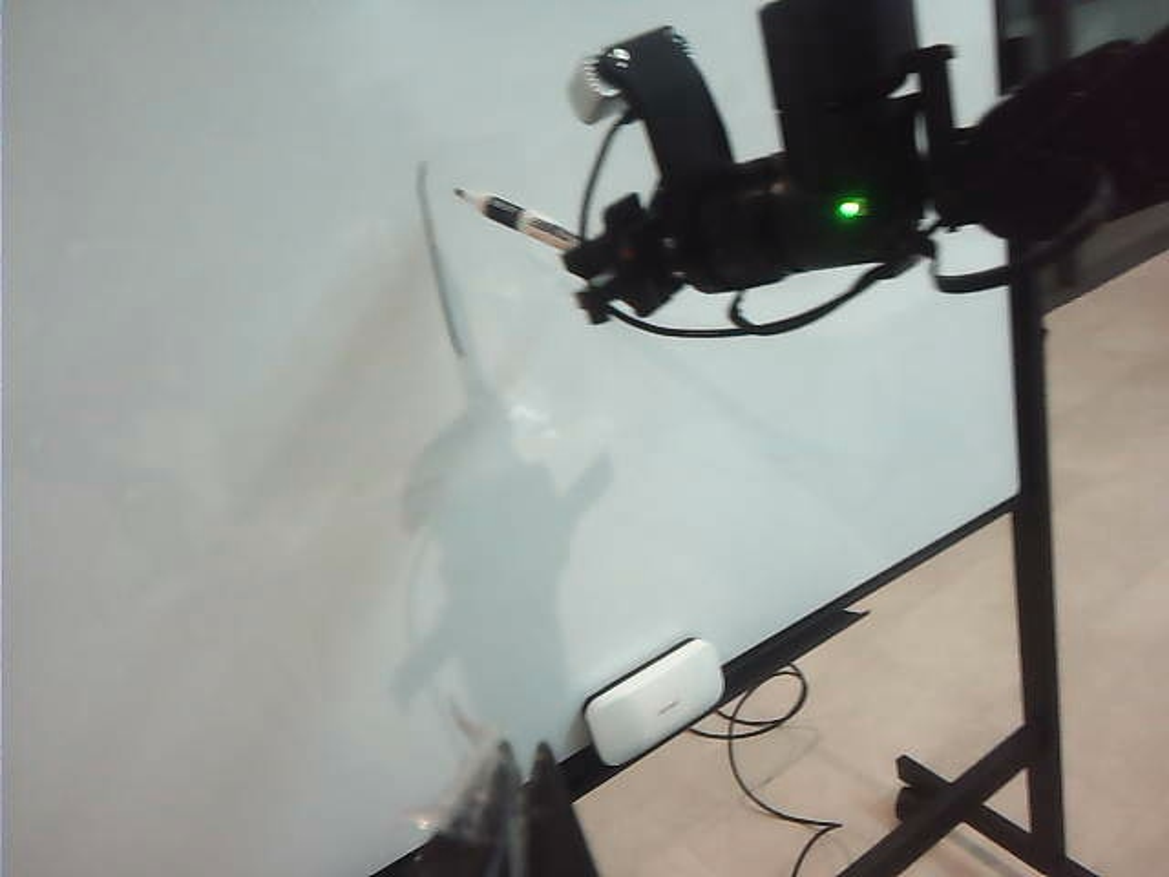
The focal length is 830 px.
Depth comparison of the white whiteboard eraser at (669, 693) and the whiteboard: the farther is the white whiteboard eraser.
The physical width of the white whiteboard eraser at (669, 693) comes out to 0.061 m.
